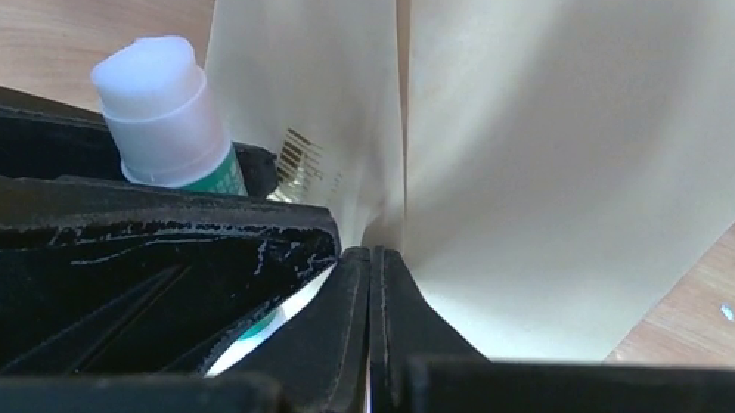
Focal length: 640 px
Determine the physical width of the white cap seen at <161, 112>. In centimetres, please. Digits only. 1.7
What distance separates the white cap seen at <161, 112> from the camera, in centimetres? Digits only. 9.9
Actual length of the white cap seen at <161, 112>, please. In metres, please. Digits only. 0.024
